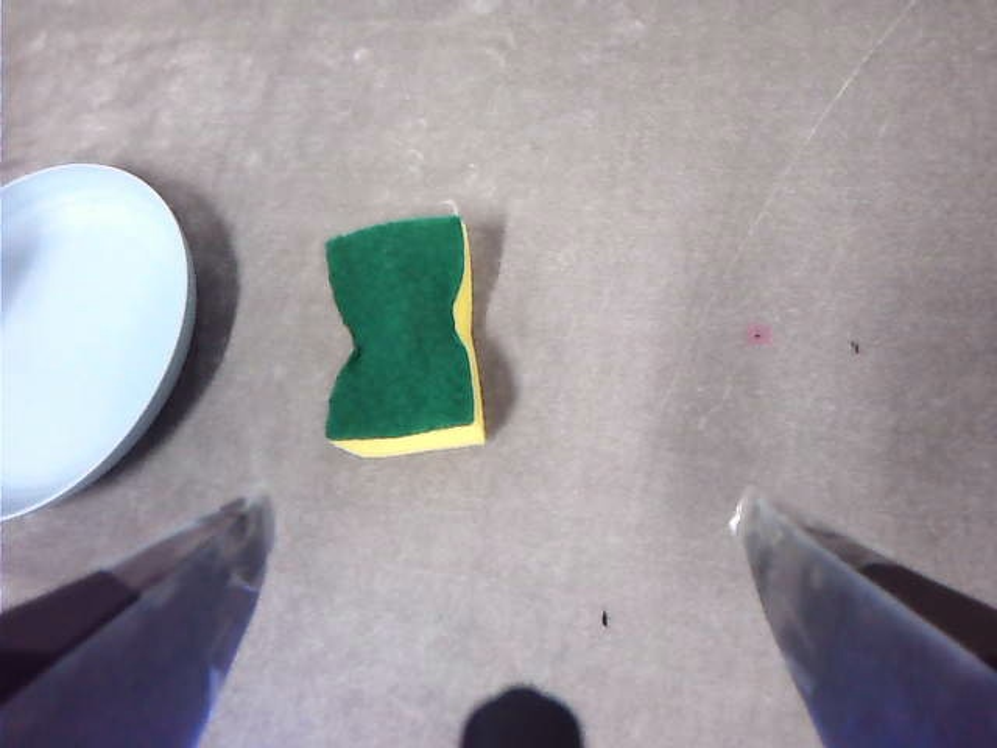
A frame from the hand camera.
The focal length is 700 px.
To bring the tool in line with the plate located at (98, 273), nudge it left.
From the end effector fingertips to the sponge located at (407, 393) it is 16.5 cm.
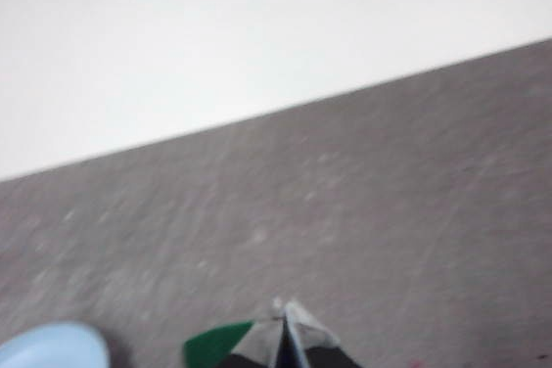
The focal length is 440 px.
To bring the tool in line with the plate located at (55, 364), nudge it left.
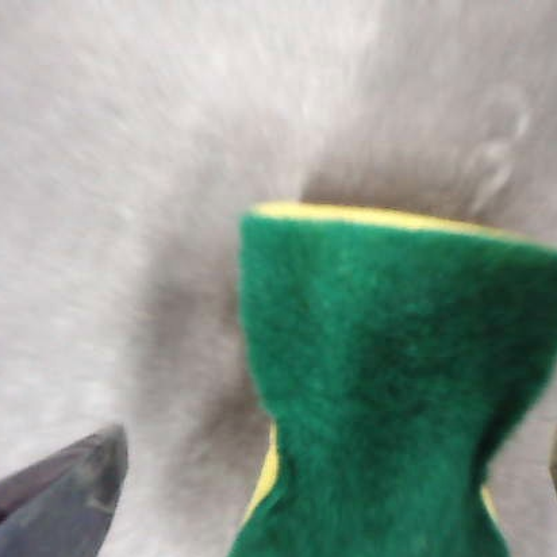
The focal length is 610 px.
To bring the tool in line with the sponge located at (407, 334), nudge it right.
